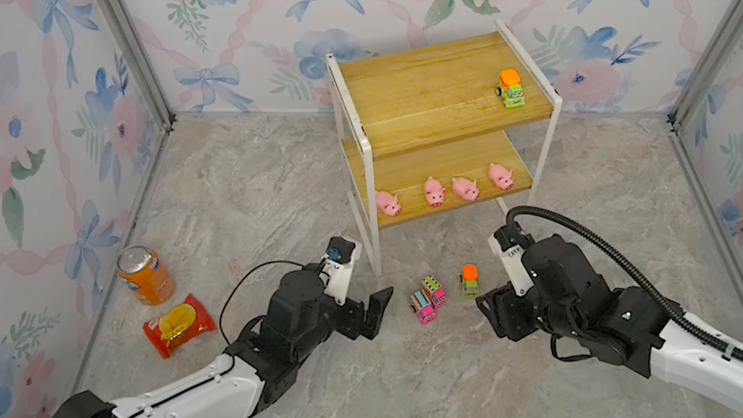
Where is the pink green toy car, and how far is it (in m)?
(432, 288), 0.927 m
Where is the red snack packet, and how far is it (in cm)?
(186, 319), 90.2 cm
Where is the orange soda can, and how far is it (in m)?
(142, 267), 0.862 m
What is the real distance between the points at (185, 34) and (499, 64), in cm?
65.2
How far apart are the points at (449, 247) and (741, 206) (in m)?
0.583
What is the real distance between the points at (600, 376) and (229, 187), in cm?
77.0
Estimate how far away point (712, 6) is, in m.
1.040
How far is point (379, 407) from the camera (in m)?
0.837
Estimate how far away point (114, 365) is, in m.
0.876
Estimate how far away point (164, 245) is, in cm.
102.4
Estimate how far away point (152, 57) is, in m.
1.133
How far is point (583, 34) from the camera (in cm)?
109.5
